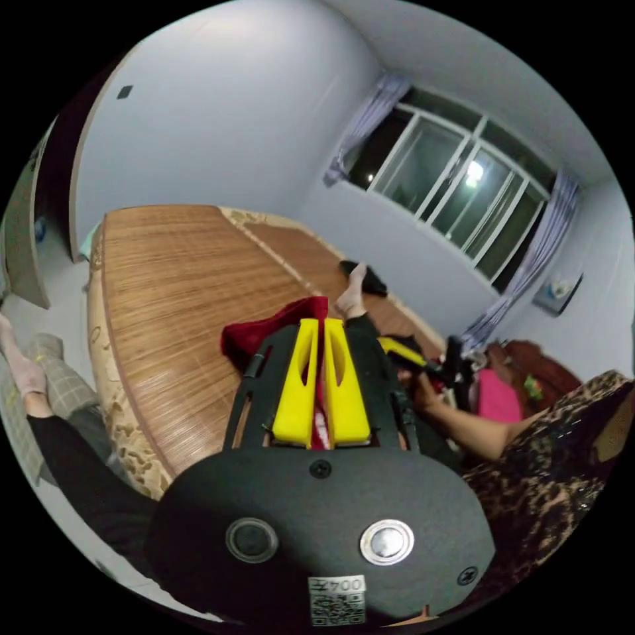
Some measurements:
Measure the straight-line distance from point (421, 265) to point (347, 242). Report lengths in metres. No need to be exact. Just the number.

1.03

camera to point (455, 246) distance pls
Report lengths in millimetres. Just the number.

1809

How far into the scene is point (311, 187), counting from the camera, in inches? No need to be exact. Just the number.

97

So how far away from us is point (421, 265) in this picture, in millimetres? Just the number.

2025

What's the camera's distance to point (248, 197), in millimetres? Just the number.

1915

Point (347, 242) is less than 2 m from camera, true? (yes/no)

No

